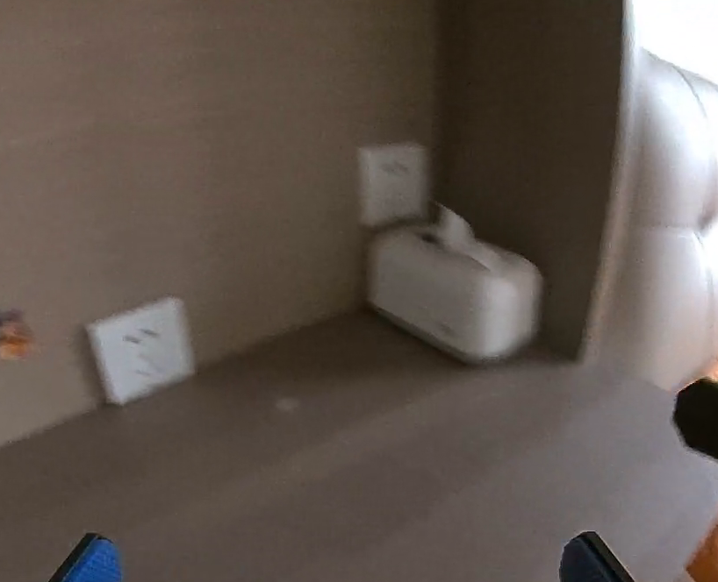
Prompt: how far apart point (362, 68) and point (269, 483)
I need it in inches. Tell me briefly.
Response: roughly 15.6 in

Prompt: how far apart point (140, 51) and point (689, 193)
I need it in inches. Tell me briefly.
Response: roughly 29.0 in

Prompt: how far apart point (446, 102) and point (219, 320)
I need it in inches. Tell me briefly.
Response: roughly 13.2 in

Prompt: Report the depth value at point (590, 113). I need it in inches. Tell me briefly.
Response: Approximately 17.2 in.

